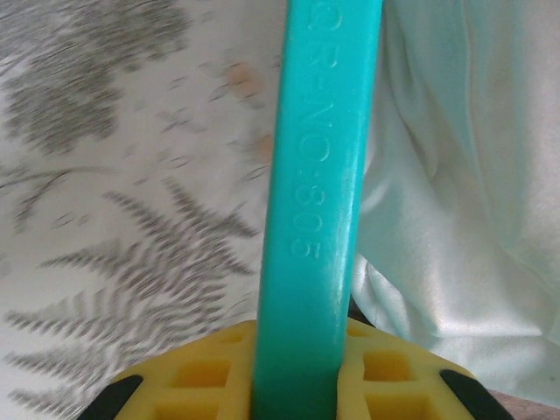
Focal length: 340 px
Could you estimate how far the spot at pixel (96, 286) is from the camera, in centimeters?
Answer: 15.9 cm.
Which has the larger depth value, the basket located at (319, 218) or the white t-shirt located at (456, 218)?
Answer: The white t-shirt.
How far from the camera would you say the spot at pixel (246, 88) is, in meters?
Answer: 0.159 m.
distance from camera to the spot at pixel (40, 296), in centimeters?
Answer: 15.6 cm.
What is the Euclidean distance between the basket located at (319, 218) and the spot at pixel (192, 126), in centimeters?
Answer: 11.3 cm.
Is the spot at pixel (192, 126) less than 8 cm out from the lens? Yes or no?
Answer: No.
